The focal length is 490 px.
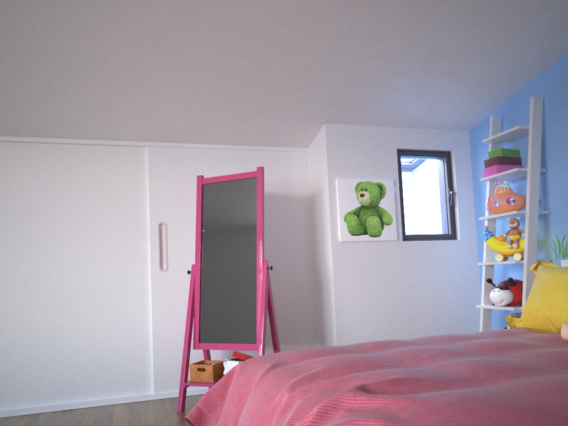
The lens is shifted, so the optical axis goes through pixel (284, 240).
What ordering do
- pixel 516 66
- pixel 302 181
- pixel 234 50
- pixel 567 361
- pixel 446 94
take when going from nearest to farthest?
1. pixel 567 361
2. pixel 234 50
3. pixel 516 66
4. pixel 446 94
5. pixel 302 181

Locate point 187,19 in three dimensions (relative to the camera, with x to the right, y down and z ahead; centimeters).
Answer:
(-47, -106, 236)

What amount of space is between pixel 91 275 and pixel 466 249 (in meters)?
2.70

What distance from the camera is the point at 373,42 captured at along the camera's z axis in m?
2.68

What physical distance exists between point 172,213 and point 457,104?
212 cm

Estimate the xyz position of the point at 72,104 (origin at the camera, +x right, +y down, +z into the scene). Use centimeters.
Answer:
(-125, -80, 290)

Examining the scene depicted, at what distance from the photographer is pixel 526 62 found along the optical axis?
3021 millimetres

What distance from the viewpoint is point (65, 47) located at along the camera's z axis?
245cm

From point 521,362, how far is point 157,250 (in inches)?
96.4

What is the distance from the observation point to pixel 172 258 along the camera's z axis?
11.2 feet

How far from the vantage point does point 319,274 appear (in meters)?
3.60

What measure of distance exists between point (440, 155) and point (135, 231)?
2328 mm

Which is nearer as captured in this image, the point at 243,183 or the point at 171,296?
the point at 243,183

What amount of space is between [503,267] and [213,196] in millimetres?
2106

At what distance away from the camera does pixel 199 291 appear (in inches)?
124

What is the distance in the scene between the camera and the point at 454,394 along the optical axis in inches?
48.9

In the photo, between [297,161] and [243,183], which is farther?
[297,161]

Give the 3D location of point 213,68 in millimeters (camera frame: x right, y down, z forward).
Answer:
(-391, -955, 2736)

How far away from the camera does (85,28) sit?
2.34 m

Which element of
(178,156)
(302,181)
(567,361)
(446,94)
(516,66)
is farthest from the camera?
(302,181)

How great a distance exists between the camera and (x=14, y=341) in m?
3.09

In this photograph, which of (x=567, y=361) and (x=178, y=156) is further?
(x=178, y=156)

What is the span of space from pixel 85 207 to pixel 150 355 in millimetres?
1086
